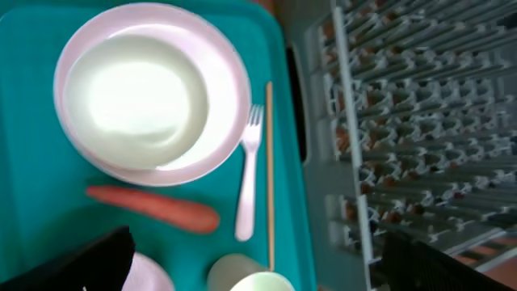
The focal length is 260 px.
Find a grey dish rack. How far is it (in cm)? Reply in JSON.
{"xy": [405, 69], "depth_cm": 31.5}
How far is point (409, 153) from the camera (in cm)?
40.3
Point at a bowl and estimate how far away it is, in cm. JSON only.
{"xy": [160, 21], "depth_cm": 27.0}
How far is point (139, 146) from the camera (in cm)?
25.4
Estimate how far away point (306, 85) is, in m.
0.310
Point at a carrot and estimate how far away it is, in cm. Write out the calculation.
Location: (191, 215)
Edges: (99, 185), (217, 225)
Span in pixels = sqrt((217 - 99)**2 + (225 - 185)**2) = 125 px
Actual span ~ 12.1 cm
Depth = focal length * actual span / span in pixels = 260 * 12.1 / 125 = 25.2 cm
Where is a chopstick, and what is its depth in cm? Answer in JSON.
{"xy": [270, 84], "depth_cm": 33.1}
